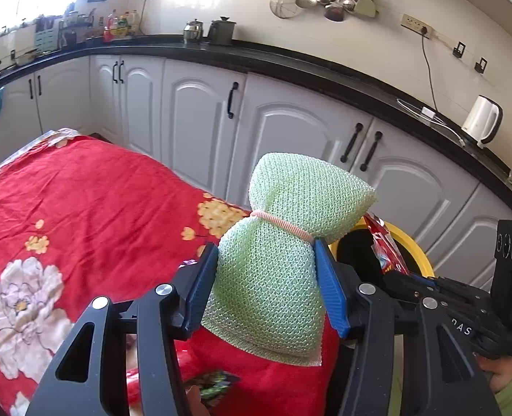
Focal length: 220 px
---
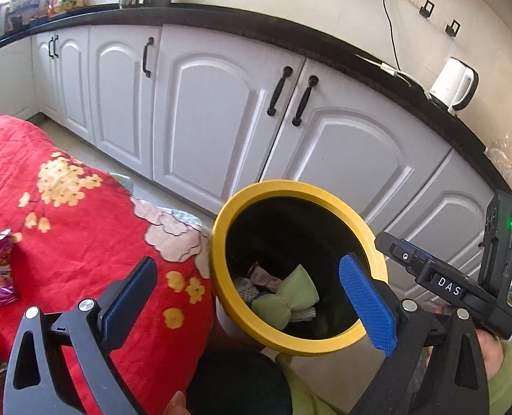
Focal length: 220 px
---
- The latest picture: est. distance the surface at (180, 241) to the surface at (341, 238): 29.7 centimetres
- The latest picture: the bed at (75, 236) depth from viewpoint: 15.1 centimetres
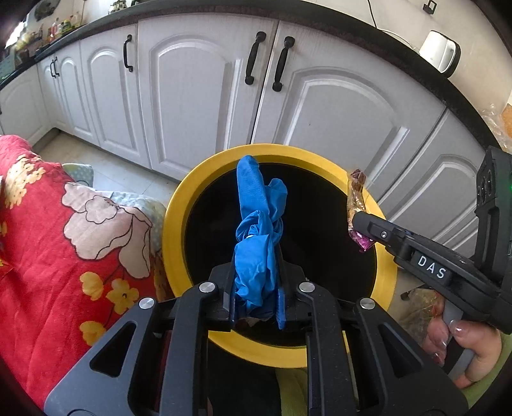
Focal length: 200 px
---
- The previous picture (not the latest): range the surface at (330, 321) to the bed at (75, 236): 39.4 centimetres
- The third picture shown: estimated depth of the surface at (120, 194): 15.0 centimetres
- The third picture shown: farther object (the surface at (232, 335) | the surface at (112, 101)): the surface at (112, 101)
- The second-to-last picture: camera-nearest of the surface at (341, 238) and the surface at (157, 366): the surface at (157, 366)
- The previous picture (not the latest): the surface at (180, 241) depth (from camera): 19.4 centimetres
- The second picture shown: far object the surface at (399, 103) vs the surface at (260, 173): the surface at (260, 173)
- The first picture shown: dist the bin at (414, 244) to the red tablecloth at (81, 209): 65.7 centimetres
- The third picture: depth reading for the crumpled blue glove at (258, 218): 10.7 centimetres
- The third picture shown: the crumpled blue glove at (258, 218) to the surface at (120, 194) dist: 13.4 centimetres
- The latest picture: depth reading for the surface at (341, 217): 28.3 centimetres
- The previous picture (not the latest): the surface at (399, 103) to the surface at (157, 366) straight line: 55.4 centimetres
